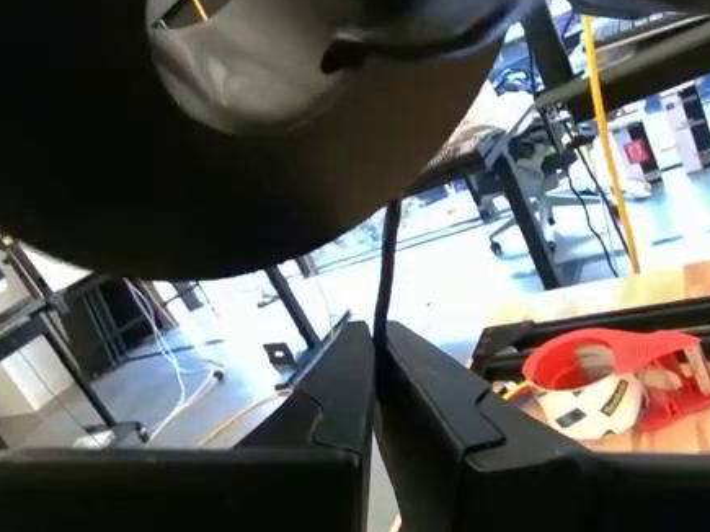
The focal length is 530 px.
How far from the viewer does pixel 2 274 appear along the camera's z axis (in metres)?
2.74

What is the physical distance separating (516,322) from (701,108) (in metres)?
2.82

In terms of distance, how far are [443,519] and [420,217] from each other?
11.930 ft

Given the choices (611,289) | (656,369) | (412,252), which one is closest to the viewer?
(656,369)

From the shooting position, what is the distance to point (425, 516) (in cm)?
7.2

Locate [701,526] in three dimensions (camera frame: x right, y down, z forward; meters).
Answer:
(0.023, 0.017, 0.037)

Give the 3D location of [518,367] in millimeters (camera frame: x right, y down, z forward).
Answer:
(164, 103, 547)

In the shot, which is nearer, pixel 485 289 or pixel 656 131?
pixel 485 289

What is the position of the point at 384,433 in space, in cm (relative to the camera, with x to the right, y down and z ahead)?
(0.5, 2.9, 9.2)

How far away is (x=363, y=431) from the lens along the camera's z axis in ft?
0.21

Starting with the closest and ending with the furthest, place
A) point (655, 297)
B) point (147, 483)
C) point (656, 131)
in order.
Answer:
1. point (147, 483)
2. point (655, 297)
3. point (656, 131)

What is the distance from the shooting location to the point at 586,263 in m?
2.30

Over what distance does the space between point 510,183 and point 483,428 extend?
2.11 m

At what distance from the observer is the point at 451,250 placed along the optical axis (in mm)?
3332

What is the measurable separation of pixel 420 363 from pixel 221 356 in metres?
3.37

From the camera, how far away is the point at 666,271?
1.986 ft

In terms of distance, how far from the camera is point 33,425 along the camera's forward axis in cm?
324.4

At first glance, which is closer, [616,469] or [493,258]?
[616,469]

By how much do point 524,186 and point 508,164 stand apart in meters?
0.15

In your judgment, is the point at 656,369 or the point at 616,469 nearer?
the point at 616,469

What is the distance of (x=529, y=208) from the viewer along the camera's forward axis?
6.874 feet

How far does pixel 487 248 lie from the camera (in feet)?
10.21

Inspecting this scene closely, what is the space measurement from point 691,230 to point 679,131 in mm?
764
